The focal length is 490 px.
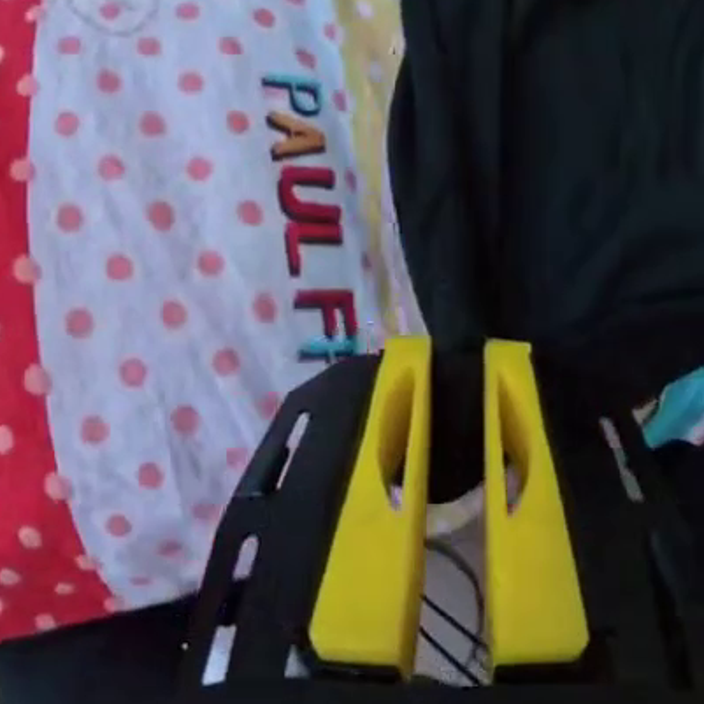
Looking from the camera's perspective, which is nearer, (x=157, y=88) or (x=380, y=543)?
(x=380, y=543)

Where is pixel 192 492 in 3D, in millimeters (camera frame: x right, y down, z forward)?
(-56, 47, 163)

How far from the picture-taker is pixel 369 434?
0.312 feet

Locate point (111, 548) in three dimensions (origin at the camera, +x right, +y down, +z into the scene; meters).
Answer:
(-0.085, 0.066, 0.156)

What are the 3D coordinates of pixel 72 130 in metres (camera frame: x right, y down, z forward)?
(-0.093, -0.069, 0.141)

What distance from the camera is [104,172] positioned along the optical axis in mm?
145

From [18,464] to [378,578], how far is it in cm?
13.0

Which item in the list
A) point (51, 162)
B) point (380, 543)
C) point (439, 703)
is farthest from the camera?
point (51, 162)

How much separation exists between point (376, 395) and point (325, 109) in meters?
0.121

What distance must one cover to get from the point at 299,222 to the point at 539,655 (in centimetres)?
14.6

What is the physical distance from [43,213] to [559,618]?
0.549 ft

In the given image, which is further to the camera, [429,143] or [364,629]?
[429,143]

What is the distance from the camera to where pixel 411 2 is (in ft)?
0.586

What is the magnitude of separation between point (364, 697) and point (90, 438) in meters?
0.127

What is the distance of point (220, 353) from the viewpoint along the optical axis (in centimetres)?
15.8

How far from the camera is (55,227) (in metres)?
0.139

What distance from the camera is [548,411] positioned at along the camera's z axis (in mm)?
93

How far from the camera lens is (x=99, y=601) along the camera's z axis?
15.9cm

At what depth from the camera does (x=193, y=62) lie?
0.517 feet

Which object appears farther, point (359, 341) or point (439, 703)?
point (359, 341)

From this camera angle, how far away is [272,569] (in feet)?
0.240

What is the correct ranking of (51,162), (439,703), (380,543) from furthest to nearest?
(51,162)
(380,543)
(439,703)

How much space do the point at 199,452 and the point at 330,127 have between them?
0.122 m
